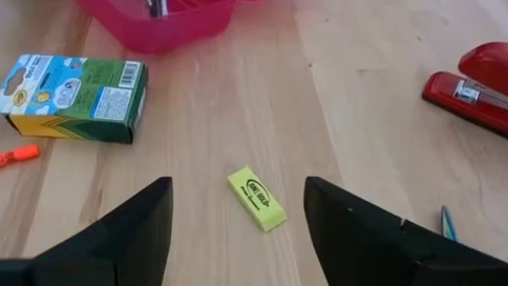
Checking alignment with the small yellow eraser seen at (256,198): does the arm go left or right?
From what I can see, right.
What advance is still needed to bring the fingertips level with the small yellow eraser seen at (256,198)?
12.1 centimeters or so.
